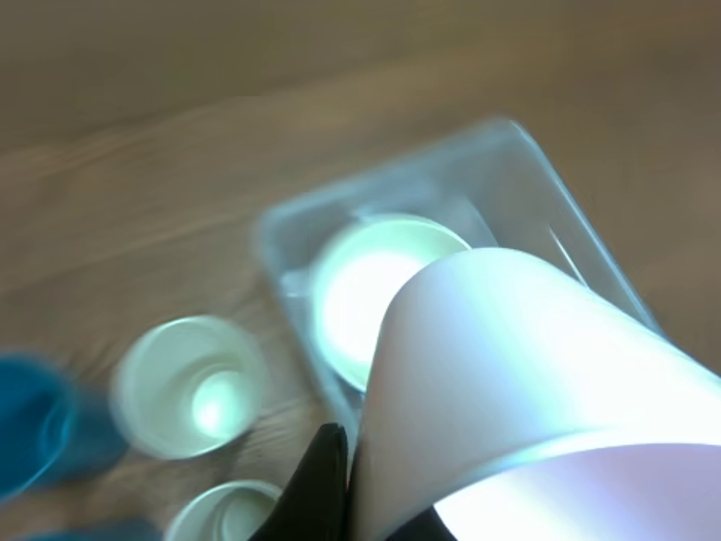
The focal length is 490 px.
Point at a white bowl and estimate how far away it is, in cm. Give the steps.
Location: (385, 247)
Edges: (319, 352), (419, 217)
Apparent size = √((419 − 319)² + (352 − 217)²) = 168 px
True size ≈ 15.8 cm
Distance = focal length × true size / apparent size = 490 × 15.8 / 168 = 46.1 cm
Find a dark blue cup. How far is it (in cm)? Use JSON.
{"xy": [18, 433], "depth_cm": 37.8}
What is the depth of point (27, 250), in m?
0.51
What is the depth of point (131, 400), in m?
0.33
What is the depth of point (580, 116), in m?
0.66
